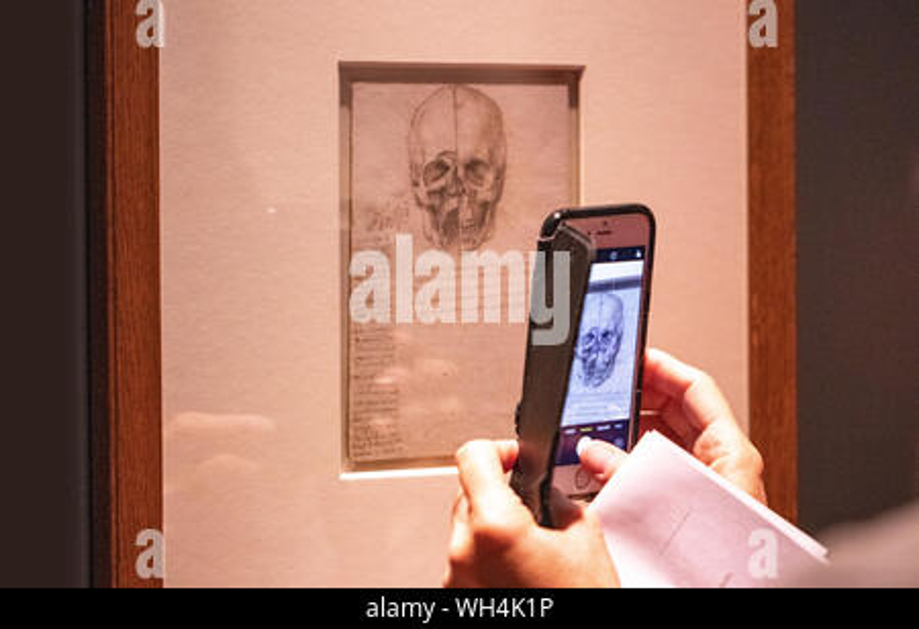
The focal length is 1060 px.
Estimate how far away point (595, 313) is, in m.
0.51
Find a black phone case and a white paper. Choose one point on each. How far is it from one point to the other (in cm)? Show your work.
Black phone case: at (560, 356), depth: about 42.9 cm
White paper: at (695, 527), depth: about 43.3 cm
Difference in the image plane: about 9.0 cm
Depth difference = 43.3 - 42.9 = 0.4 cm
Straight-line distance = sqrt(difference in the image plane^2 + depth difference^2) = sqrt(9.0^2 + 0.4^2) = 9.0 cm
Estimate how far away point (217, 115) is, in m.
0.55
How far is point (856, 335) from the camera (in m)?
0.63
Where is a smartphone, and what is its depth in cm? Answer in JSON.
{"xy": [607, 337], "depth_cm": 52.2}
